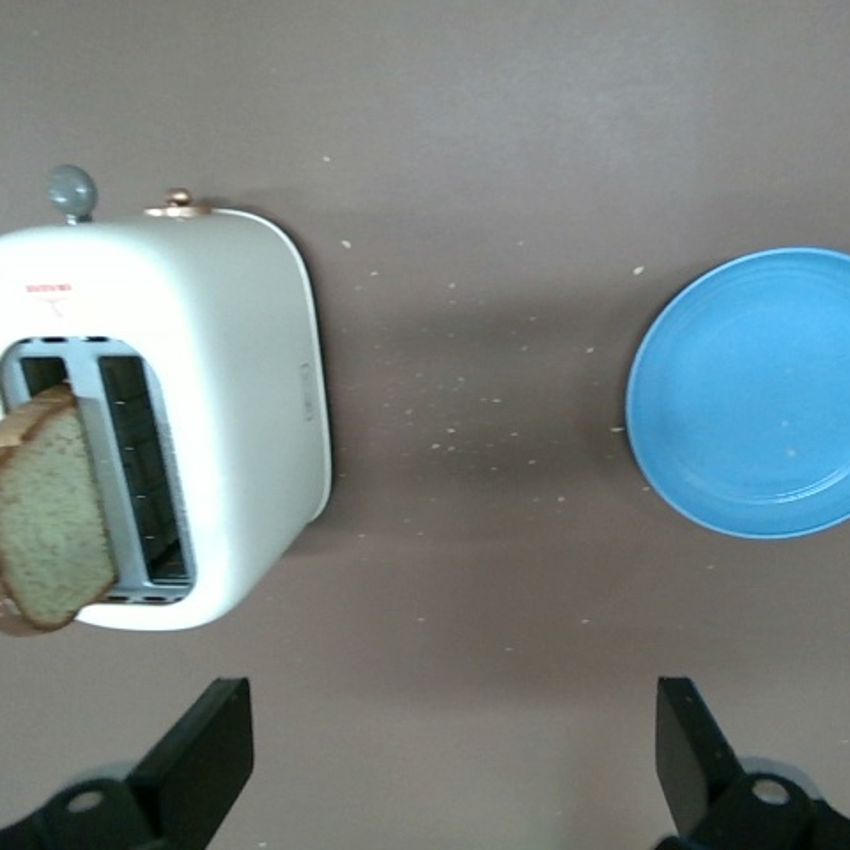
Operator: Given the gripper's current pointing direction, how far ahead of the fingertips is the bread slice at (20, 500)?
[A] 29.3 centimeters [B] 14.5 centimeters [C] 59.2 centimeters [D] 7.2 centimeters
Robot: B
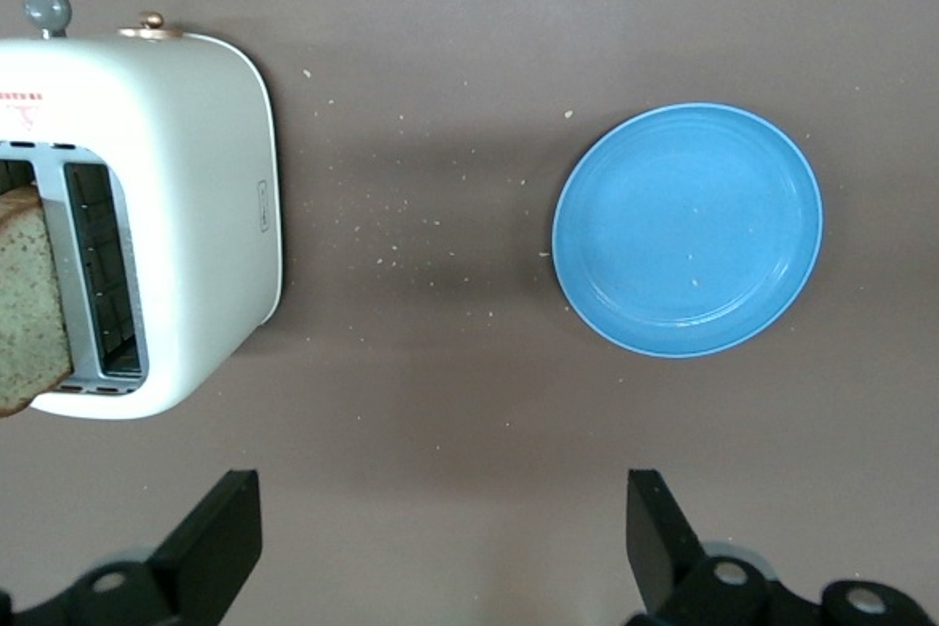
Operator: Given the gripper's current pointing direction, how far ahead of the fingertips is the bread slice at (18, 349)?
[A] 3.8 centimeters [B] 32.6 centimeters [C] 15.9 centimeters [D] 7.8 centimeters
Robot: C
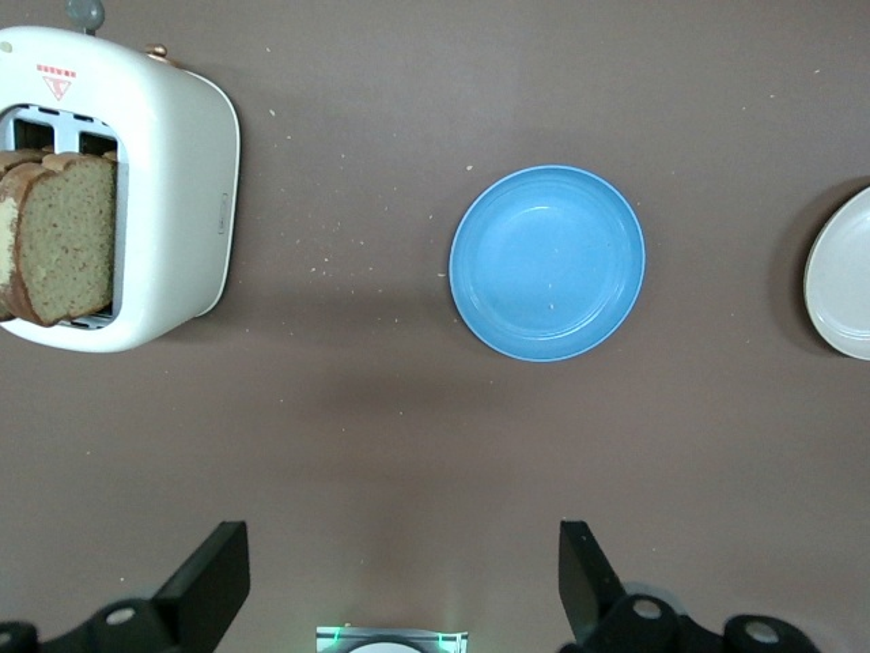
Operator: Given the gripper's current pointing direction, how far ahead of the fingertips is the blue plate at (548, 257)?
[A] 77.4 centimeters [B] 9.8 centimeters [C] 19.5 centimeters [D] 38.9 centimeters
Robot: D
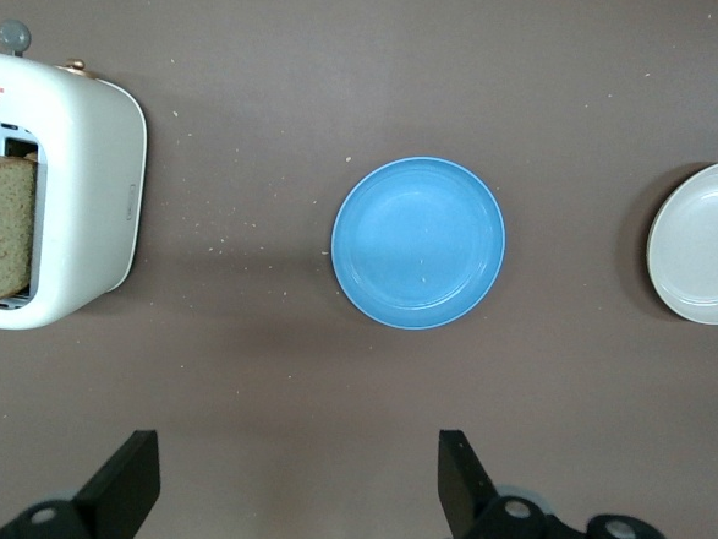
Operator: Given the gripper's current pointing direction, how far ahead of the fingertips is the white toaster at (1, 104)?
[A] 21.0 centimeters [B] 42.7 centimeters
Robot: A
